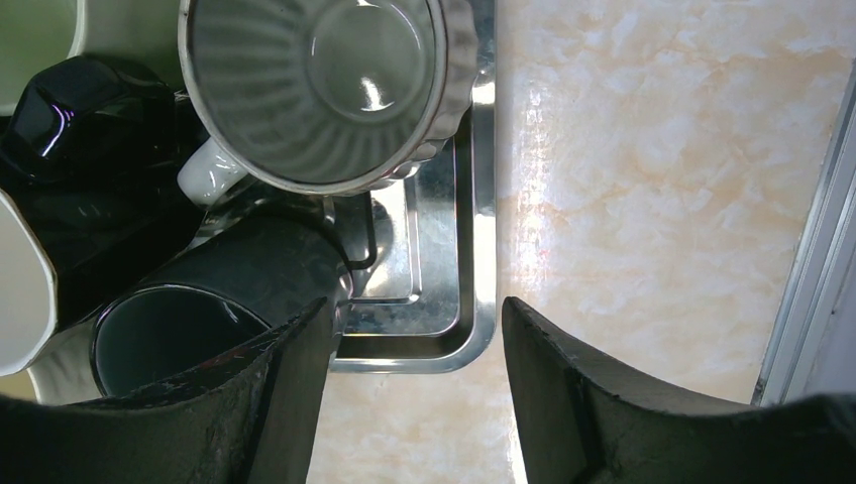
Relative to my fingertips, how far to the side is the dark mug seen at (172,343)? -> 4.1 in to the left
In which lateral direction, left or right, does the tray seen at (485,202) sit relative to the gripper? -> Right
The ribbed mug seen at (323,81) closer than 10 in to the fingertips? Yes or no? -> Yes
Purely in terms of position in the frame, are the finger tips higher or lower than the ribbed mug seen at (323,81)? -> Lower
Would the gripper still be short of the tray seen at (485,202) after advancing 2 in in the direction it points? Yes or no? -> Yes
